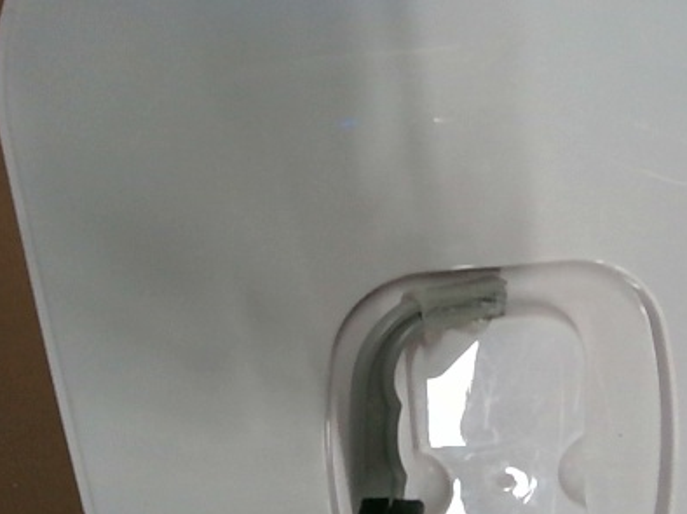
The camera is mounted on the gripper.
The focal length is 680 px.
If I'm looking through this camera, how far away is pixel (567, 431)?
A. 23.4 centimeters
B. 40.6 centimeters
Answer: A
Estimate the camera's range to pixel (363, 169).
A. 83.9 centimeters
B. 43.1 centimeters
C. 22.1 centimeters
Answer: C
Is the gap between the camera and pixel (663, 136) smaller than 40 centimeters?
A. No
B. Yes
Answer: B
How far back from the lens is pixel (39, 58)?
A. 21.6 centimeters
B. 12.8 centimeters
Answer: A
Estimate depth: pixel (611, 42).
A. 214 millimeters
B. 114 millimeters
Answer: A
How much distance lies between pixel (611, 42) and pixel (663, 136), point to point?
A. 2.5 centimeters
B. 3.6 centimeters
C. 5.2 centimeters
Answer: B
